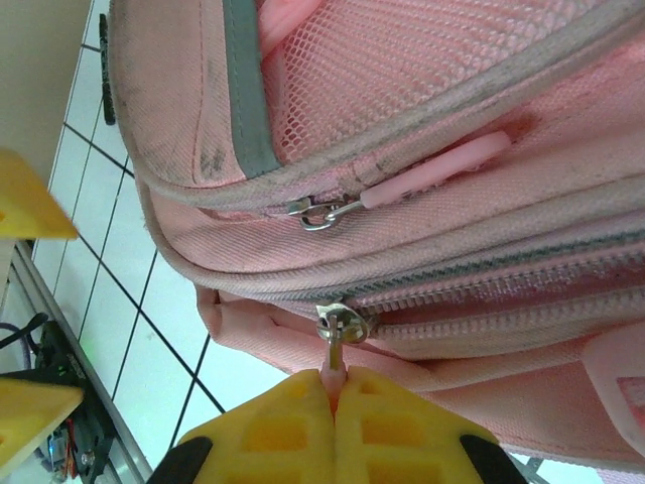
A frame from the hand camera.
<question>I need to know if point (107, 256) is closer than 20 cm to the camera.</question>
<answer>No</answer>
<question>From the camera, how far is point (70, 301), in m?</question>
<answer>Estimated at 0.456 m.</answer>
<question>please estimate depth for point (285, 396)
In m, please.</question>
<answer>Approximately 0.077 m.</answer>
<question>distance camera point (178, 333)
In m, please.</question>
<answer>Depth: 0.310 m.</answer>
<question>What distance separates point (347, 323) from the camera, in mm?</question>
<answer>Point (347, 323) sits about 96 mm away.</answer>
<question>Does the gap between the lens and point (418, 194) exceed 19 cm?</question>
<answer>No</answer>
